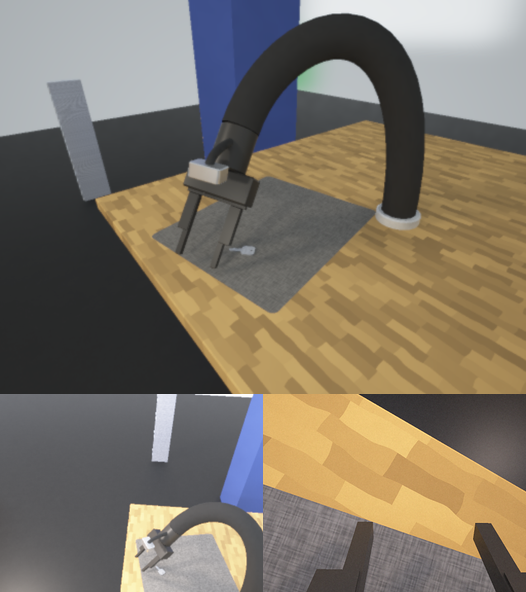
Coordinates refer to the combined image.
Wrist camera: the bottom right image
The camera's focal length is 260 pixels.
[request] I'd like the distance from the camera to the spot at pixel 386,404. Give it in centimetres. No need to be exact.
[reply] roughly 99 centimetres
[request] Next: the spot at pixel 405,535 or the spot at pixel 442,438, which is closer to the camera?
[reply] the spot at pixel 405,535
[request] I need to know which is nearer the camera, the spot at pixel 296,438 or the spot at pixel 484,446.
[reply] the spot at pixel 296,438
